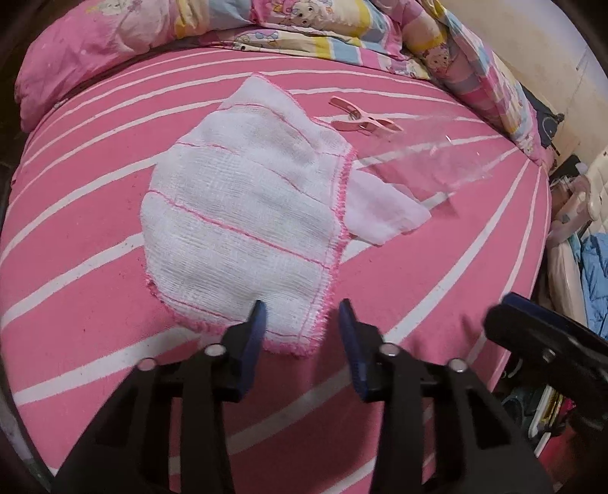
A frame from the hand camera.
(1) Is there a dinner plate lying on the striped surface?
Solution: No, there isn't one.
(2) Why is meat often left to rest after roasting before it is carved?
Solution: Resting helps the meat hold on to its juices when it is cut.
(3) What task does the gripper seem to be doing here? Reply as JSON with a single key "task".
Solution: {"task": "picking up or handling a white cloth on a bed-like surface"}
(4) Which one is more distant from the lens: the white tissue located at (383, 212) or the pink clothes peg located at (361, 118)? Reply in plain English.
Solution: That would be the pink clothes peg.
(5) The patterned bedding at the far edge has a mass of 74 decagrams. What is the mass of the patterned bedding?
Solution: The patterned bedding has a mass of 74 decagrams.
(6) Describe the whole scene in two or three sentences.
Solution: A white cloth with pink edging lies on a pink surface with white stripes, next to a pink clothes peg, a thin white piece of material and some clear plastic. Colourful patterned bedding is bunched up along the far edge. Dark gripper fingers reach in from the bottom of the view, and assorted items are cluttered at the right.
(7) At what distance from the camera does the spot at (278, 333) appear? Reply in plain English.
Solution: Approximately 11.4 centimeters.
(8) how much deeper in the frame is the spot at (368, 191) than the spot at (252, 415)
Reply in plain English.
Solution: by 7.6 centimeters
